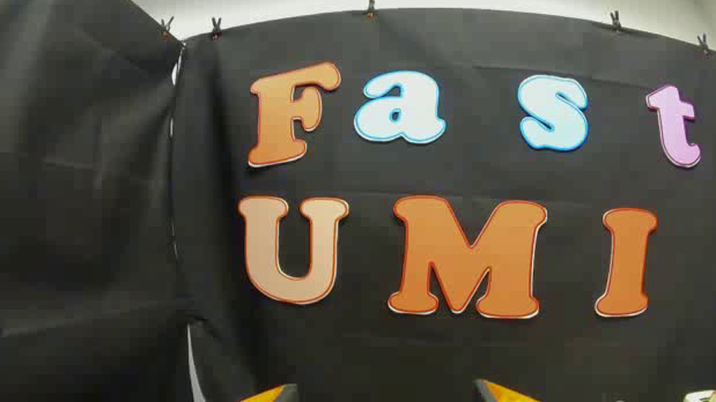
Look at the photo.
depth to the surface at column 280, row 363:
94.7 cm
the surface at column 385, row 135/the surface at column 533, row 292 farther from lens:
the surface at column 385, row 135
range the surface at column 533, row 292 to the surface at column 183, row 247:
101.5 cm
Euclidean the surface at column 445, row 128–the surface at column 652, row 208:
60.8 cm
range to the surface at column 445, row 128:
91.2 cm
